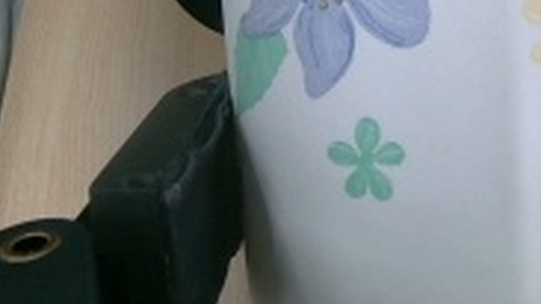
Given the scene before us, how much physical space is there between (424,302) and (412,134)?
17 mm

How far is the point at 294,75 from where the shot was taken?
68 millimetres

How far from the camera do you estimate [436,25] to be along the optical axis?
0.199 feet

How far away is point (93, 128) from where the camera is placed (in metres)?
0.223

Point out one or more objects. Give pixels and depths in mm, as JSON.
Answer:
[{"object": "cup", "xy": [427, 54], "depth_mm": 61}]

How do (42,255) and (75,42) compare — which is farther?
(75,42)

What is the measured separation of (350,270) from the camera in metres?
0.068

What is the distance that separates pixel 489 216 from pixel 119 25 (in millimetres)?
200

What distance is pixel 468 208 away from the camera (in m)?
0.062

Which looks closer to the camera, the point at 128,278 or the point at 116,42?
the point at 128,278

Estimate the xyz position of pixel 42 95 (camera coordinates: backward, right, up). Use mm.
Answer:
(-235, -77, 20)

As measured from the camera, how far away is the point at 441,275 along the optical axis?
0.210 feet

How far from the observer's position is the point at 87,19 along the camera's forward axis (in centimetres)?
24.5

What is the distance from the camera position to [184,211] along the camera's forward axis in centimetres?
6.9

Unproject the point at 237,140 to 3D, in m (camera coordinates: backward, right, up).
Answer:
(-0.081, -0.004, 0.002)

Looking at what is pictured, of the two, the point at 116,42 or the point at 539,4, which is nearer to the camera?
the point at 539,4
